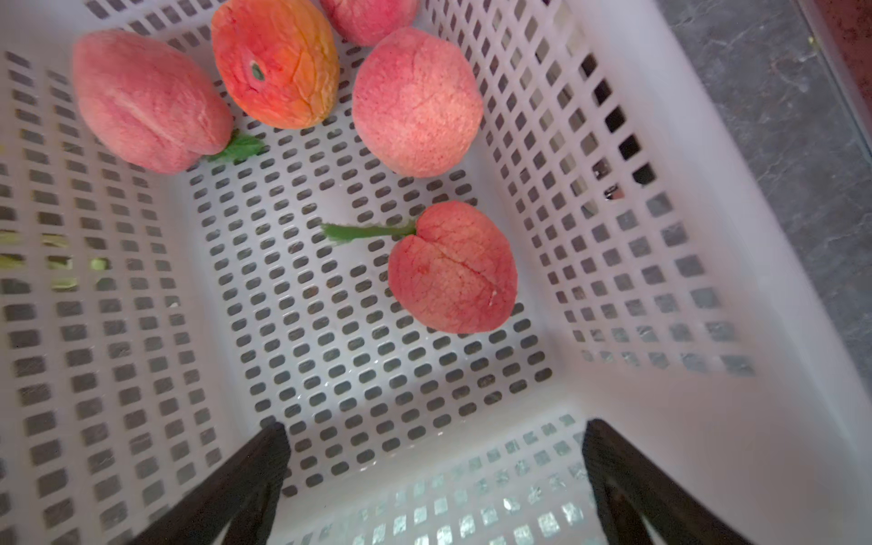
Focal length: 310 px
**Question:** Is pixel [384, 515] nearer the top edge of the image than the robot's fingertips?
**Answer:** no

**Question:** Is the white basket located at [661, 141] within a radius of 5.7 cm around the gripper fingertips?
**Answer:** no

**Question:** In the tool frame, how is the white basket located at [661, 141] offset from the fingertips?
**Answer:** 7.1 cm to the right; 7.8 cm up; 3.9 cm forward

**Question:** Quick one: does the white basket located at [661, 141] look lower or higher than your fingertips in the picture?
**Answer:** higher

